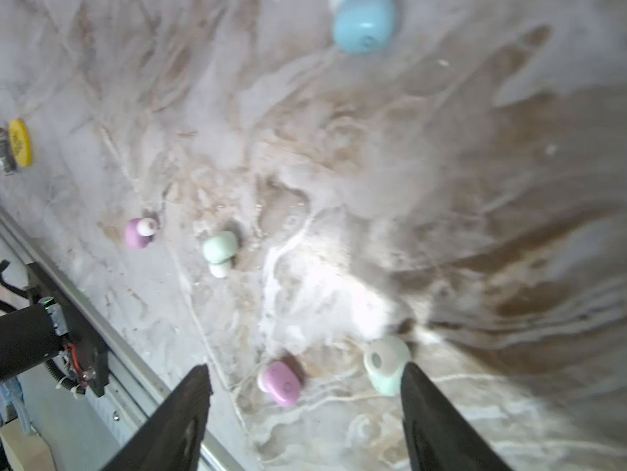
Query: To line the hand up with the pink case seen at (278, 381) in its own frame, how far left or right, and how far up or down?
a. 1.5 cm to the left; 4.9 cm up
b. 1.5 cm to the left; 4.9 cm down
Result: b
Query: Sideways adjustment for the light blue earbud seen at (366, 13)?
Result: 1.9 cm to the right
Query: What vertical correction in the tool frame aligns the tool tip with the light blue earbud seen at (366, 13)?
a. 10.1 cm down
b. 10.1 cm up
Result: b
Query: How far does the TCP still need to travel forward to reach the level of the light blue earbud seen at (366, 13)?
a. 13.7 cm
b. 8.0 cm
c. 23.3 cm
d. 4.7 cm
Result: d
